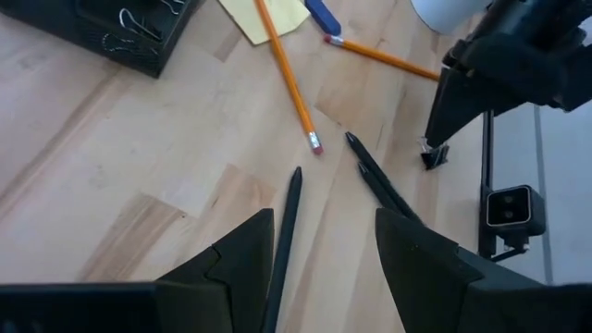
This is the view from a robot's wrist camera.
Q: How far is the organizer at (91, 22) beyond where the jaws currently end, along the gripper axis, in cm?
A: About 10.7 cm.
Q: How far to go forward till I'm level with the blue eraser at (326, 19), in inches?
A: Roughly 10.3 in.
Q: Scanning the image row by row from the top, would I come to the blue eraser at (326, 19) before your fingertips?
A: Yep.
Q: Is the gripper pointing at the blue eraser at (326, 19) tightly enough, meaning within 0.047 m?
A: nope
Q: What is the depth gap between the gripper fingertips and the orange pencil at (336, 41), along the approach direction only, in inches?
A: About 10.0 in.
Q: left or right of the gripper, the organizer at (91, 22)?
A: left
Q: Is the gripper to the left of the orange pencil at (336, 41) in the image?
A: yep
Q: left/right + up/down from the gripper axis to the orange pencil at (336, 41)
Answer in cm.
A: Right 2.9 cm and up 7.5 cm.
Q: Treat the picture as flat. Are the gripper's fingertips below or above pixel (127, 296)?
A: Above.
